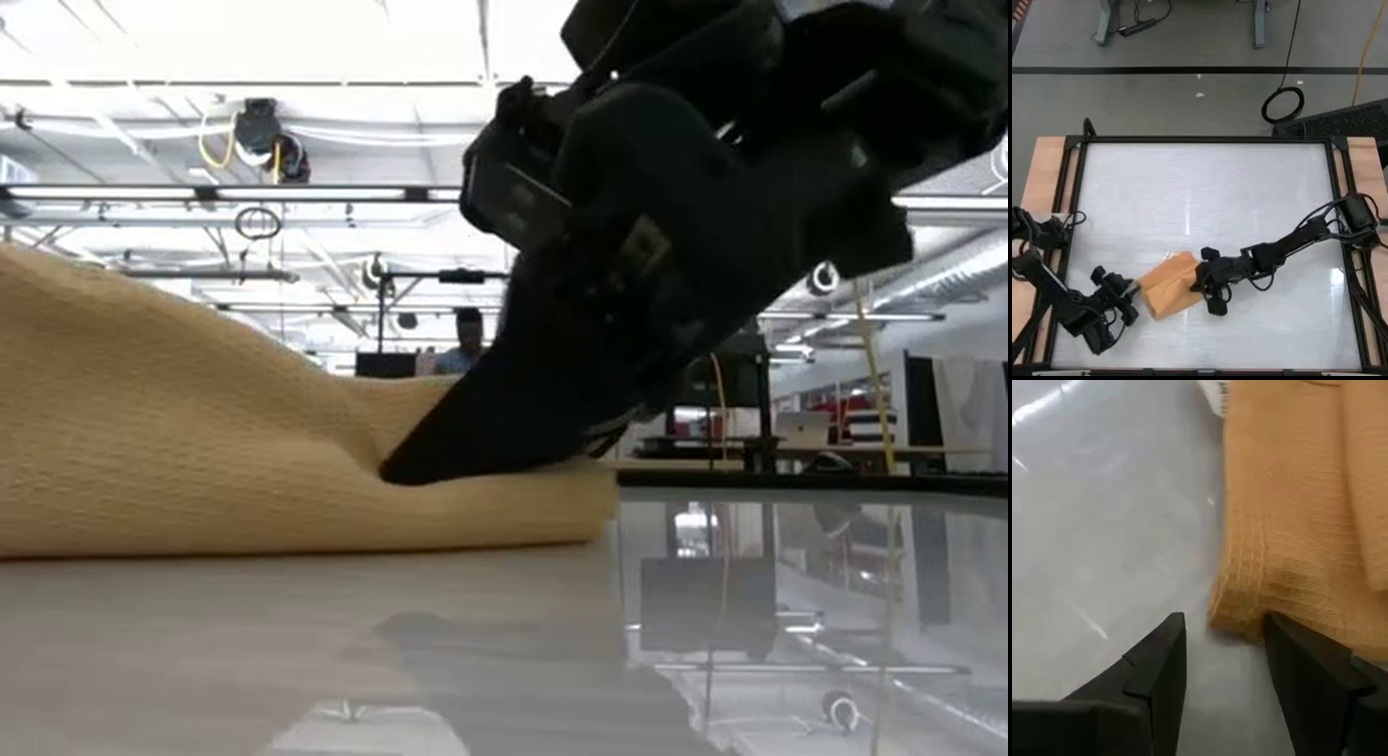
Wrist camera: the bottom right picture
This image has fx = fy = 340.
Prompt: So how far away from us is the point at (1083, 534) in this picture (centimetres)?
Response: The point at (1083, 534) sits about 12.7 cm away.

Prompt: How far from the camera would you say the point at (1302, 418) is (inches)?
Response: I'd say 5.7 in.

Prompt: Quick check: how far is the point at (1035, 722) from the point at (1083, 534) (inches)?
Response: Around 4.0 in, point to point.

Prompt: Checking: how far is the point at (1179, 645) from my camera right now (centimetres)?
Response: The point at (1179, 645) sits about 8.5 cm away.

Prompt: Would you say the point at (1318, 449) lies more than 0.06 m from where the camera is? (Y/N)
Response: Y

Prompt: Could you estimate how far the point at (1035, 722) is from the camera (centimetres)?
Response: 3.5 cm.

